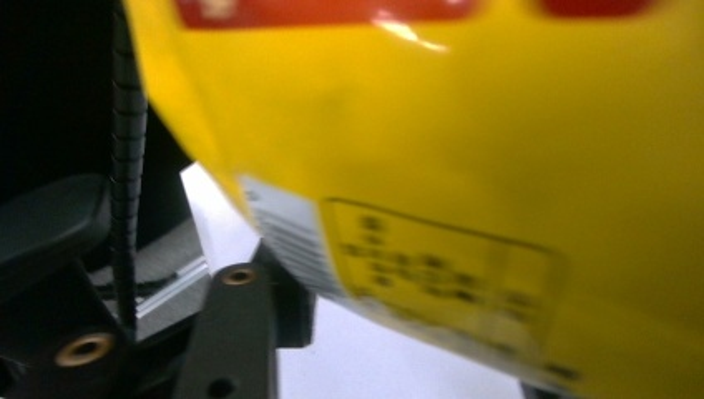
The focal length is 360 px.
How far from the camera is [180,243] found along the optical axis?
139.9 centimetres

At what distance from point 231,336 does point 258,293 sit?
0.013 meters

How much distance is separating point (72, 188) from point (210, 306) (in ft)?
0.917

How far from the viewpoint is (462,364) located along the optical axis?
180 millimetres

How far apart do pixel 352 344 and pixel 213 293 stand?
14.8 centimetres

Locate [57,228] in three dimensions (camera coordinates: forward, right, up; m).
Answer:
(0.246, -0.202, -0.020)

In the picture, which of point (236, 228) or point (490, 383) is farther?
point (236, 228)

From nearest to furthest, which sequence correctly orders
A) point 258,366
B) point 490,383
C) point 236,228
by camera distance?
point 258,366 < point 490,383 < point 236,228

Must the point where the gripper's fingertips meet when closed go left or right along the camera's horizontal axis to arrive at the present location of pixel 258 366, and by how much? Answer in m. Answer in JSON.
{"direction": "left", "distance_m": 0.024}

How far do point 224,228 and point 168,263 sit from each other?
1.207m

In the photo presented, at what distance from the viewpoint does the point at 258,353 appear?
2.42 inches

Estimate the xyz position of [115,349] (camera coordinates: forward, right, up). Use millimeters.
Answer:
(64, -42, -27)

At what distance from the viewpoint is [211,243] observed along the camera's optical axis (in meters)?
0.308

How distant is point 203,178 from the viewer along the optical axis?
380 mm

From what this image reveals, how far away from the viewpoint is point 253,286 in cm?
7.9

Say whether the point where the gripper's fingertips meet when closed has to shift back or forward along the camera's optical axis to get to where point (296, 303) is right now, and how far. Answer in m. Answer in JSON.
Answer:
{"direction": "back", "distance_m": 0.027}

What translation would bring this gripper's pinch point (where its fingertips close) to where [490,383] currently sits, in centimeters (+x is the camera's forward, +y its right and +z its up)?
(5.8, 5.8, -8.1)

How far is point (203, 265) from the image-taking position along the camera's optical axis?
4.225 ft

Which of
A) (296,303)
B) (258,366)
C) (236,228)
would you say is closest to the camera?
(258,366)

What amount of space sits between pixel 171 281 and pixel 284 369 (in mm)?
1250

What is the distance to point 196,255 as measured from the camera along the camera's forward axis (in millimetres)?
1331

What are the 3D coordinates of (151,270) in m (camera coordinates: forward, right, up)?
(1.360, -0.755, -0.269)

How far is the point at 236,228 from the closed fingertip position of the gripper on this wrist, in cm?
22.4

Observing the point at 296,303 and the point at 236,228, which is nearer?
the point at 296,303

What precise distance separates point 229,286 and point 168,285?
1387 mm

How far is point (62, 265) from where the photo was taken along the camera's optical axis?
25.0 cm
